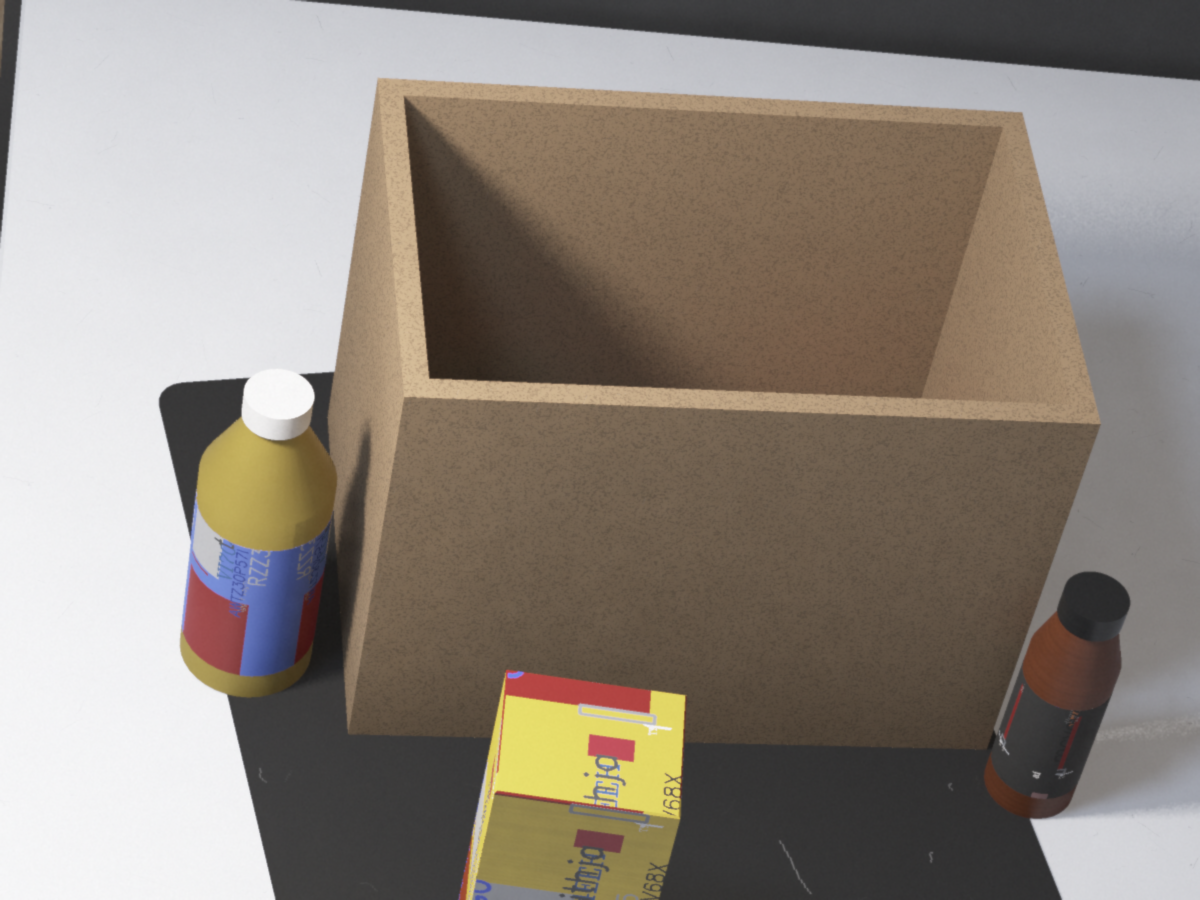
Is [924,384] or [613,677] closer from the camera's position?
[613,677]

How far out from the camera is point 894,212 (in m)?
1.823

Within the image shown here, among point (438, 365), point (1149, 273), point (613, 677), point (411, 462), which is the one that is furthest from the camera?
point (1149, 273)

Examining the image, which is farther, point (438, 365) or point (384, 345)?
point (438, 365)

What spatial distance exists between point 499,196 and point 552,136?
0.141ft

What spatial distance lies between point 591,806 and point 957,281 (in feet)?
1.433

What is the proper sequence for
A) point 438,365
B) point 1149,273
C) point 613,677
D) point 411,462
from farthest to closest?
point 1149,273
point 438,365
point 613,677
point 411,462

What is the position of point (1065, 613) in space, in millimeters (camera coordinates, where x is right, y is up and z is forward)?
(205, -72, 1713)

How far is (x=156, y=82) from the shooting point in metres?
2.055

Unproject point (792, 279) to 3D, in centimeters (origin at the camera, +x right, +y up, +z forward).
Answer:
(9.1, 8.1, 184.8)

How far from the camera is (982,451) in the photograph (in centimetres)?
166.8

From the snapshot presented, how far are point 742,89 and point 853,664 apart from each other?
0.466 m

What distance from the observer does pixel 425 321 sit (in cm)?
184.6

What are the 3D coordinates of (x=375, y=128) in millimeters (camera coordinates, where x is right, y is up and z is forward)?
(-101, 144, 1747)

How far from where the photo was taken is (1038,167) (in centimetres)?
211.6

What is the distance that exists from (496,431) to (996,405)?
0.706 feet

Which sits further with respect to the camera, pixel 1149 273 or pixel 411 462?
pixel 1149 273

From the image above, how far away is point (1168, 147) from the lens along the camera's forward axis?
214.5 centimetres

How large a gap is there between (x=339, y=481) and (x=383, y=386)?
0.166 m

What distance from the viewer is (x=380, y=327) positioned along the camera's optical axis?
1.701 m

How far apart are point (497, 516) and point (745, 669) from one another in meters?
0.159

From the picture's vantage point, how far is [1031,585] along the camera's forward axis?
173.6cm

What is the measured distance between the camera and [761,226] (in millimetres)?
1821
